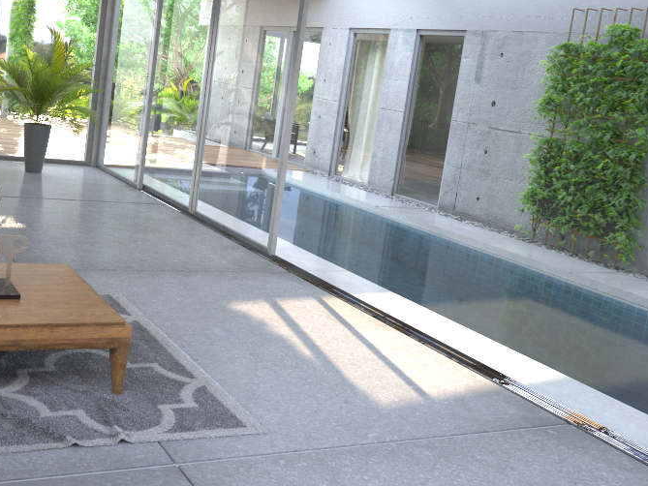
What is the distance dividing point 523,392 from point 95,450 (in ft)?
8.12

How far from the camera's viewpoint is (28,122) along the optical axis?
10338mm

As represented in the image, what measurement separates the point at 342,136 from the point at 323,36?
1895mm

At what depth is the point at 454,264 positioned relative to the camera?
8.66m

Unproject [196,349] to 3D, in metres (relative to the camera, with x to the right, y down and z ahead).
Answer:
(-0.71, 0.59, 4.75)

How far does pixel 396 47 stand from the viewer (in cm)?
1293

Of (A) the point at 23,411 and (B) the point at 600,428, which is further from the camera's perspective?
(B) the point at 600,428

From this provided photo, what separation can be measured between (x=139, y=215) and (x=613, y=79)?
210 inches

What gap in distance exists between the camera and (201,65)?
888cm

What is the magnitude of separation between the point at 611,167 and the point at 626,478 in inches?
232

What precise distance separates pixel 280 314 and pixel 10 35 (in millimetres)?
7036

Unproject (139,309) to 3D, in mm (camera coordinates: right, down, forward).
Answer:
(-1150, 415, 5331)

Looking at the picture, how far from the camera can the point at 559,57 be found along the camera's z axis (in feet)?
32.9

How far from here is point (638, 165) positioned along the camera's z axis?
907 cm

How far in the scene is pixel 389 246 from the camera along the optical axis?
9.15 metres

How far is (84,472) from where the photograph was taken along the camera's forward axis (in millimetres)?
3199

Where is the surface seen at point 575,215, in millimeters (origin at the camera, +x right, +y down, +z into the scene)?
(2856, -321, 9986)

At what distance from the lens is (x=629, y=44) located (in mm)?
9142

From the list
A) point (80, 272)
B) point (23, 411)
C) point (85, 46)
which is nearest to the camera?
point (23, 411)

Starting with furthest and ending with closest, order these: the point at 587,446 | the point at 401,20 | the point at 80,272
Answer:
the point at 401,20
the point at 80,272
the point at 587,446

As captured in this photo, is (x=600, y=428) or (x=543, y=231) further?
(x=543, y=231)

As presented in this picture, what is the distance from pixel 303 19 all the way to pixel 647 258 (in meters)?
4.55

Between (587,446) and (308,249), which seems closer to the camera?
(587,446)
